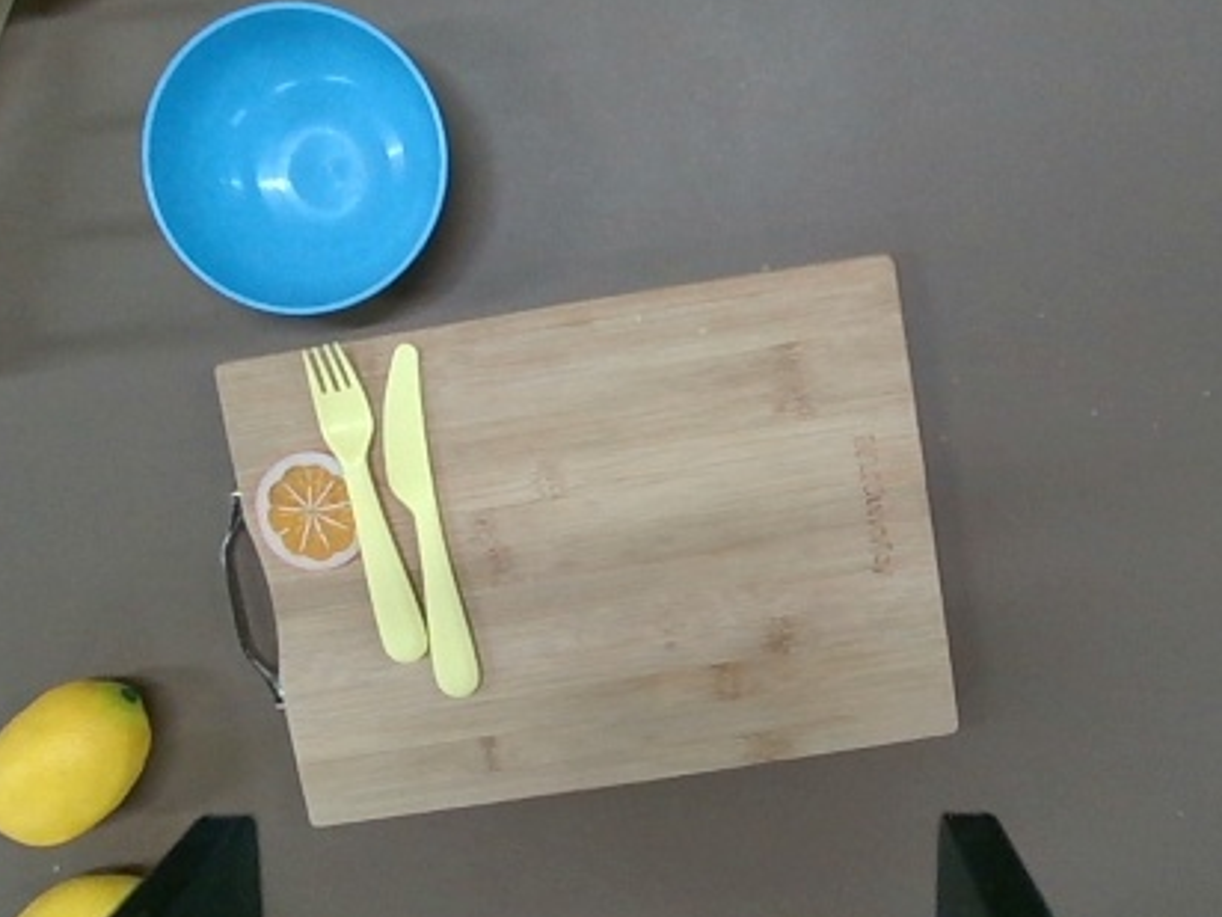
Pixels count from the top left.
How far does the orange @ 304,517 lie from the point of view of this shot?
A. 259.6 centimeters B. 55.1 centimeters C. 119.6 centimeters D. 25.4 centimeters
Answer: B
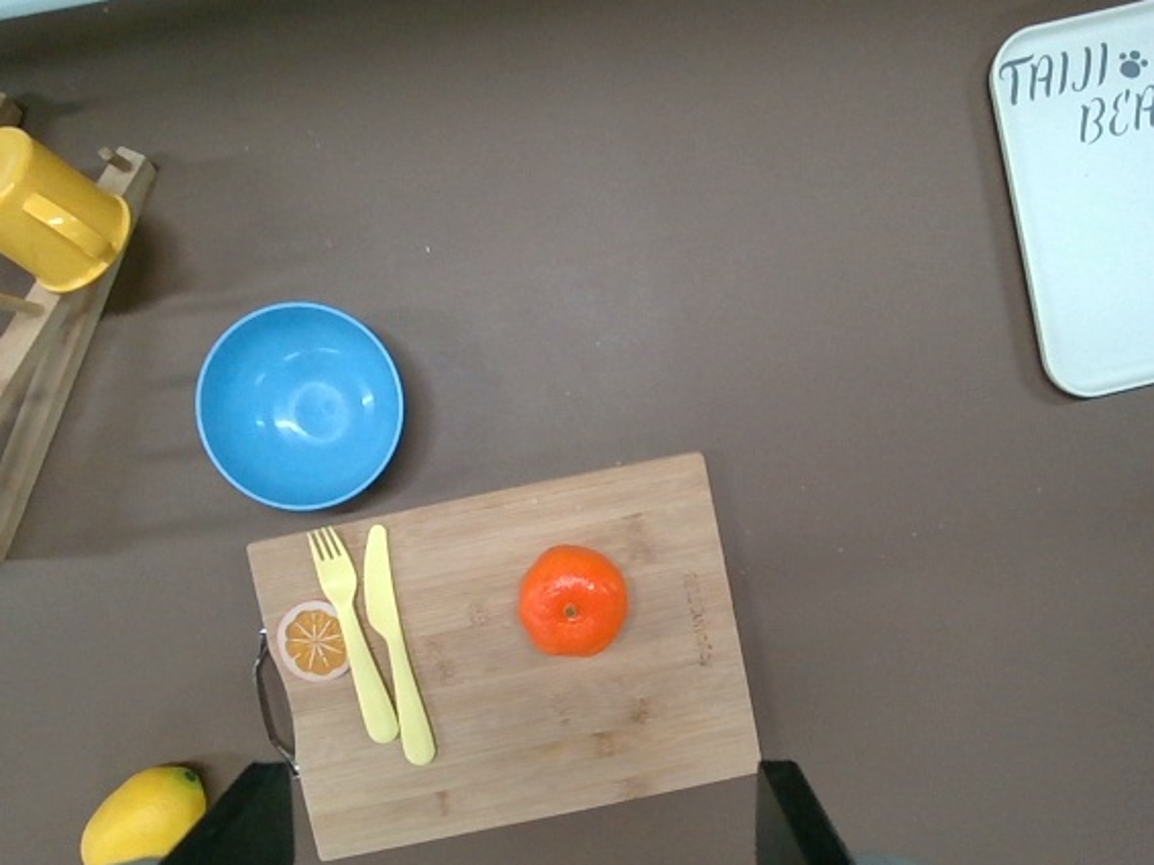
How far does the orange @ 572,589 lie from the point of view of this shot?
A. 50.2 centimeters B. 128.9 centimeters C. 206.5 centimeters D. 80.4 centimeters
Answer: A
